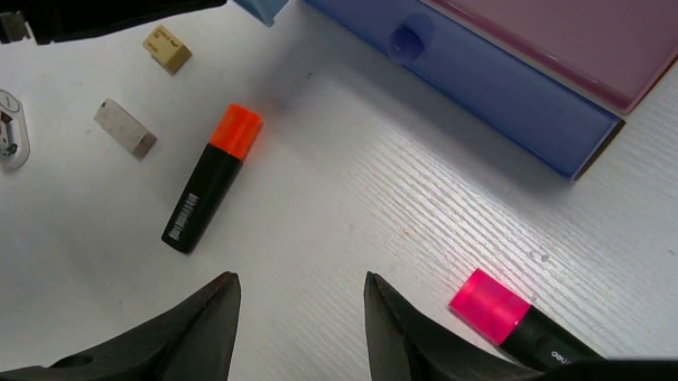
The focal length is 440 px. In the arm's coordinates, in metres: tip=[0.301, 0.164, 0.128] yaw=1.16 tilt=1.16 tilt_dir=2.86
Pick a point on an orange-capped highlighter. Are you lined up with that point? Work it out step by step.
Orange-capped highlighter: pixel (223, 156)
Where the gripper would land if it went straight down: (366, 311)
Offset right in the image ≈ -0.089 m
Offset up in the image ≈ 0.101 m
Image right, in the arm's axes = (cos(yaw), sin(yaw)) = (cos(1.16), sin(1.16)) = (0.399, 0.917)
Image up, in the arm's axes = (-sin(yaw), cos(yaw)) = (-0.917, 0.399)
Move = offset right × image right + offset up × image up = -0.089 × (0.399, 0.917) + 0.101 × (-0.917, 0.399) = (-0.128, -0.041) m
Target = tip + move = (0.301, 0.164) + (-0.128, -0.041) = (0.173, 0.123) m
Length of the move = √((-0.128)² + (-0.041)²) = 0.134 m
Lined up (within 0.02 m)? 0.134 ≥ 0.02, so no
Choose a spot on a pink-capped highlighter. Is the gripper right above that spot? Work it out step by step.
Pink-capped highlighter: pixel (484, 304)
Where the gripper would land if it went straight down: (366, 311)
Offset right in the image ≈ 0.065 m
Offset up in the image ≈ 0.001 m
Image right, in the arm's axes = (cos(yaw), sin(yaw)) = (cos(1.16), sin(1.16)) = (0.399, 0.917)
Image up, in the arm's axes = (-sin(yaw), cos(yaw)) = (-0.917, 0.399)
Move = offset right × image right + offset up × image up = 0.065 × (0.399, 0.917) + 0.001 × (-0.917, 0.399) = (0.025, 0.060) m
Target = tip + move = (0.301, 0.164) + (0.025, 0.060) = (0.326, 0.224) m
Length of the move = √(0.025² + 0.060²) = 0.065 m
Lined up (within 0.02 m)? 0.065 ≥ 0.02, so no
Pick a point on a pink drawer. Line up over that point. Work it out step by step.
Pink drawer: pixel (596, 20)
Where the gripper would land if it went straight down: (366, 311)
Offset right in the image ≈ 0.100 m
Offset up in the image ≈ 0.079 m
Image right, in the arm's axes = (cos(yaw), sin(yaw)) = (cos(1.16), sin(1.16)) = (0.399, 0.917)
Image up, in the arm's axes = (-sin(yaw), cos(yaw)) = (-0.917, 0.399)
Move = offset right × image right + offset up × image up = 0.100 × (0.399, 0.917) + 0.079 × (-0.917, 0.399) = (-0.033, 0.123) m
Target = tip + move = (0.301, 0.164) + (-0.033, 0.123) = (0.268, 0.287) m
Length of the move = √((-0.033)² + 0.123²) = 0.127 m
Lined up to begin with (within 0.02 m)? 0.127 ≥ 0.02, so no
